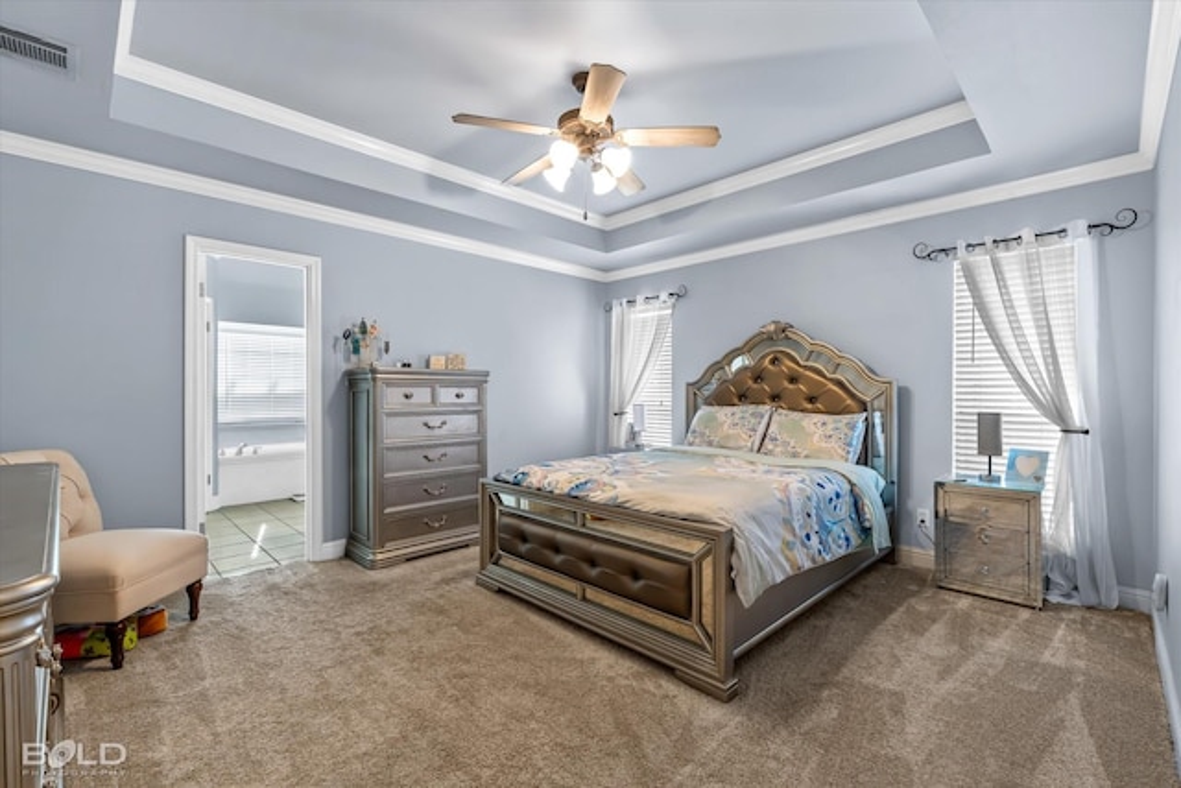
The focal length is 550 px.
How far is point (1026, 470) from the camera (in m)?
3.332
